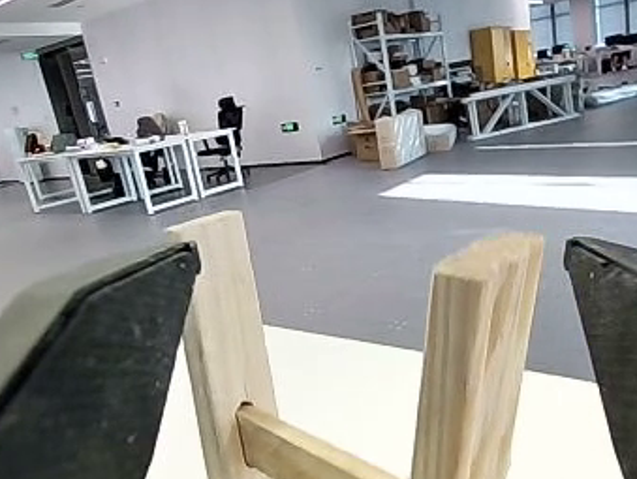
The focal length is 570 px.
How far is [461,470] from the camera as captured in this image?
0.440 feet

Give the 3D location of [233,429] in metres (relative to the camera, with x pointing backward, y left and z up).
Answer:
(-0.261, 0.037, -0.084)

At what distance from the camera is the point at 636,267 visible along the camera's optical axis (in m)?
0.08

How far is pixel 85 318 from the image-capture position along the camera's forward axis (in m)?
0.07

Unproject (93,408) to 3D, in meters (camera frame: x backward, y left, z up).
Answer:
(-0.074, 0.027, -0.021)

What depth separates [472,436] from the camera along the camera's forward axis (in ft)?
0.43

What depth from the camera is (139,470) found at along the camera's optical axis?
0.09 metres

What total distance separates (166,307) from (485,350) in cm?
7.0

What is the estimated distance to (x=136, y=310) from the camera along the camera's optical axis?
83 mm

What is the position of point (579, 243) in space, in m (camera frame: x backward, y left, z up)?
(-0.102, -0.049, -0.001)

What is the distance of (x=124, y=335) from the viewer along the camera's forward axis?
80 millimetres

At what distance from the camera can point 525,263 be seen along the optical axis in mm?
132

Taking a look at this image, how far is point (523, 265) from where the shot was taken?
0.429 feet
